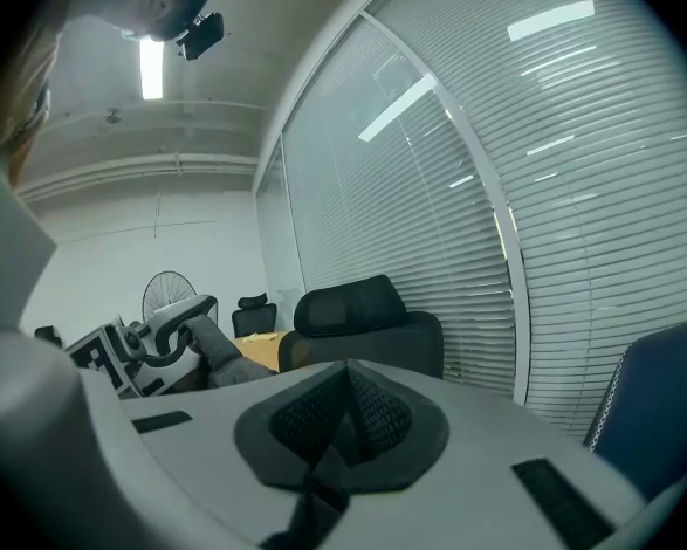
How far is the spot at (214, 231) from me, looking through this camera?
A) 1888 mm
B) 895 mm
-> A
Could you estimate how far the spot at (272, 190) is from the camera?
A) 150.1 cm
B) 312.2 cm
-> A
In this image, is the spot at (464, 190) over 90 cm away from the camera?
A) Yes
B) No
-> B
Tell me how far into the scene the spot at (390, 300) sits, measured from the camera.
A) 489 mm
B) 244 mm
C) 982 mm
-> A
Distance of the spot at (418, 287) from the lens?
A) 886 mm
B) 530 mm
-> B
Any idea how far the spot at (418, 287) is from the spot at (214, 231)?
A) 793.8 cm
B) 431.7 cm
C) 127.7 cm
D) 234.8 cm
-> D
